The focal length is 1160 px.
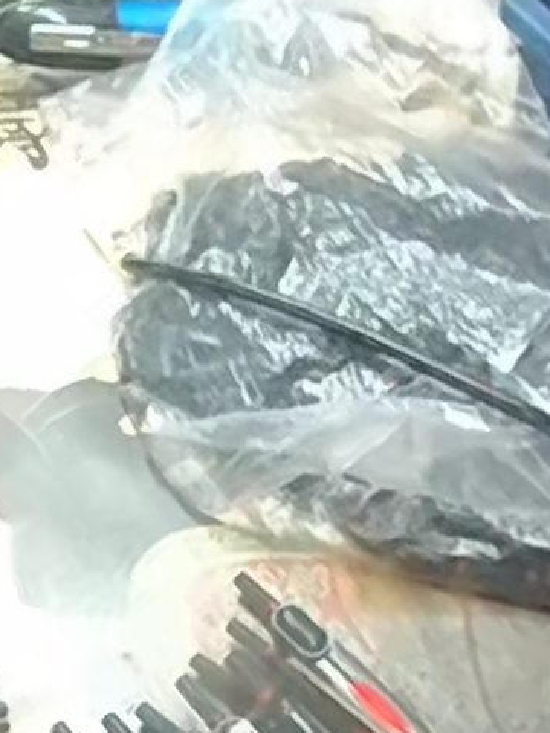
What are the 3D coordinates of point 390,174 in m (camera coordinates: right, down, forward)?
(0.045, -0.076, 0.481)

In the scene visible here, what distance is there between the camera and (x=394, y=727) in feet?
1.260

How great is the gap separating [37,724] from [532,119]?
14.89 inches

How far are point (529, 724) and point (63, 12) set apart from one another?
441mm

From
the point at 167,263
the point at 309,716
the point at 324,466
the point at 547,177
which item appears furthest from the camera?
the point at 547,177

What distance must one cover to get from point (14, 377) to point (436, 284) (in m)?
0.182

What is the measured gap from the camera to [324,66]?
59.8cm

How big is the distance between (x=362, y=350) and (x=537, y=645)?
4.89 inches

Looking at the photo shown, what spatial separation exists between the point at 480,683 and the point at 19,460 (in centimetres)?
19.9

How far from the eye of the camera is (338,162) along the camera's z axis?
48.5 cm

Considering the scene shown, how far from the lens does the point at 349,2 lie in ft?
2.029

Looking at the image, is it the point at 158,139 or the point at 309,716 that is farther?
the point at 158,139

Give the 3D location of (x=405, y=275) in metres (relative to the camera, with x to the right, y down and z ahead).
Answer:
(0.050, -0.035, 0.470)

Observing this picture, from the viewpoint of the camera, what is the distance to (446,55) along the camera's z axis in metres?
0.618

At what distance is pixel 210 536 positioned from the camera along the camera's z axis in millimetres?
445

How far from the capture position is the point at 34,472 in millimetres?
464

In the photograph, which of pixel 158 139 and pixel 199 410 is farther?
pixel 158 139

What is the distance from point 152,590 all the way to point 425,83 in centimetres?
31.5

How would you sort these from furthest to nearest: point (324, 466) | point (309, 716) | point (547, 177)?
point (547, 177) > point (324, 466) > point (309, 716)

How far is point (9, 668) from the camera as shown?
397 millimetres

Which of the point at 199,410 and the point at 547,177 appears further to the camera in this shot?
the point at 547,177

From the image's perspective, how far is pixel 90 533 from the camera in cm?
44.5

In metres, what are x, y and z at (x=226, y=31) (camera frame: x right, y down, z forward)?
(-0.025, -0.166, 0.593)
